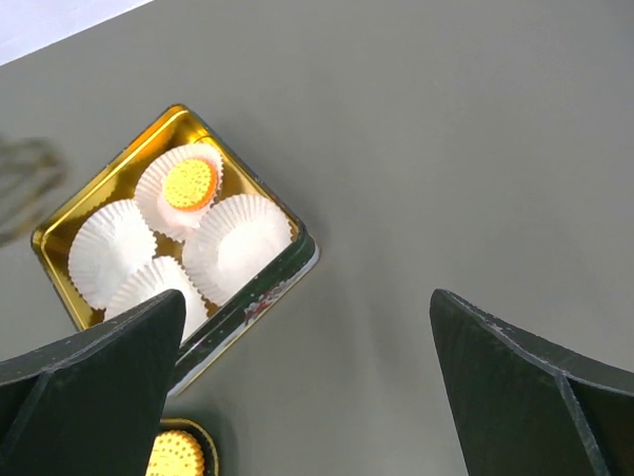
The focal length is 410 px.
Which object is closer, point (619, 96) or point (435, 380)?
point (435, 380)

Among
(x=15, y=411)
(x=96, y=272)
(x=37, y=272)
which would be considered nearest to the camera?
(x=15, y=411)

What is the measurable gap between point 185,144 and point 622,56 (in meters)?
0.360

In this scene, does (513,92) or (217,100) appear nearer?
(513,92)

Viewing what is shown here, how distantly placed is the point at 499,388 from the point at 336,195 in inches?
10.00

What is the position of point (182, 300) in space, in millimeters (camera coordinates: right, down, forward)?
(-48, 22, 147)

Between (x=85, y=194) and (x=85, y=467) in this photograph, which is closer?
(x=85, y=467)

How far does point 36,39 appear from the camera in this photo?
49.0cm

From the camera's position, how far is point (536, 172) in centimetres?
30.2

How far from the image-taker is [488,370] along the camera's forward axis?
10.1 cm

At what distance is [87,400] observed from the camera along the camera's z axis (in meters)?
0.084

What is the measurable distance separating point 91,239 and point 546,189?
370mm

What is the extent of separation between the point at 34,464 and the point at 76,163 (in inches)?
16.65

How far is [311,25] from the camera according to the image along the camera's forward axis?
403 mm

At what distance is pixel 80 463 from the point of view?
0.082 meters

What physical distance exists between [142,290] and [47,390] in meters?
0.270

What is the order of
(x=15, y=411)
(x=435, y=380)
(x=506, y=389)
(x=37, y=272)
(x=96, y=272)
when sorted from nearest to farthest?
(x=15, y=411) → (x=506, y=389) → (x=435, y=380) → (x=96, y=272) → (x=37, y=272)

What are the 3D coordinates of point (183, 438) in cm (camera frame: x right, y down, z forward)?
(-9.5, 14.2, 28.9)

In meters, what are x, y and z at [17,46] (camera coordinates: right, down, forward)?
(-0.360, -0.230, 0.493)

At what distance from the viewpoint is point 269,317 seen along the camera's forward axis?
0.318 metres

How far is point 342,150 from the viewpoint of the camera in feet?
1.146

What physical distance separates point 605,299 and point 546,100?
156 millimetres

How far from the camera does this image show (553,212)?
0.290 meters
